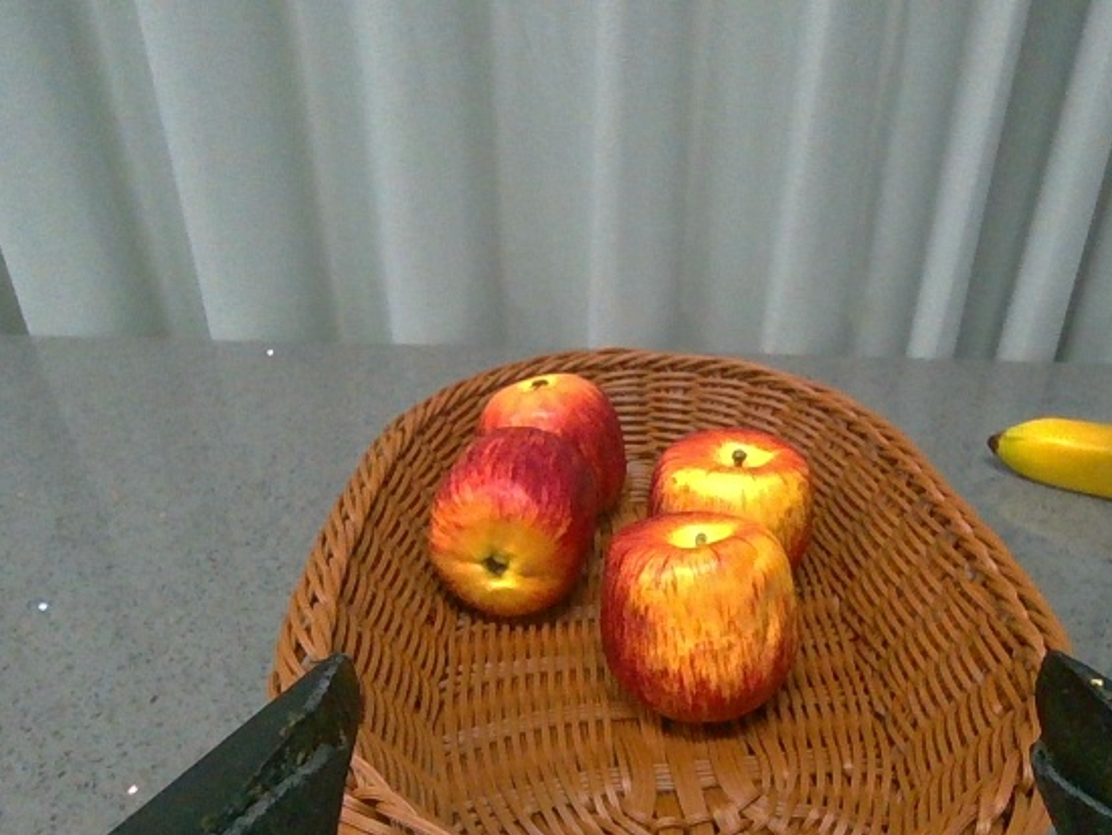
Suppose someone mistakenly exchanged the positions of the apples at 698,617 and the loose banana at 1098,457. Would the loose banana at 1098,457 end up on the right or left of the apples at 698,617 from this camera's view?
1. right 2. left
2

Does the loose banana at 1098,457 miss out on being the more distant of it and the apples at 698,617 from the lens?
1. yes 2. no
2

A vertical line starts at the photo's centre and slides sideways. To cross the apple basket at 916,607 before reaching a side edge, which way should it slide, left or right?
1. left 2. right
2

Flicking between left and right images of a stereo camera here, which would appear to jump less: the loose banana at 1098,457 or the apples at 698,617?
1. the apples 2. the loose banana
2

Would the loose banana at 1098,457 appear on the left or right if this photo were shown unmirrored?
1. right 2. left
1

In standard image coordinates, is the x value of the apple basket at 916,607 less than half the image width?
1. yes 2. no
2

